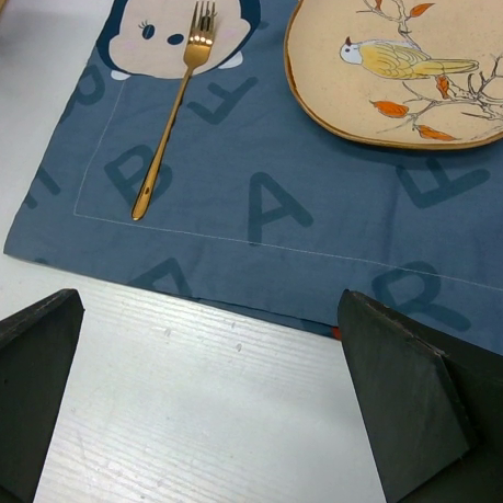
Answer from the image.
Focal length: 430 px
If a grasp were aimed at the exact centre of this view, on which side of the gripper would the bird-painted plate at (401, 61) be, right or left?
Right

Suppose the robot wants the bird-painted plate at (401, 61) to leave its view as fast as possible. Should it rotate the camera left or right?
Left

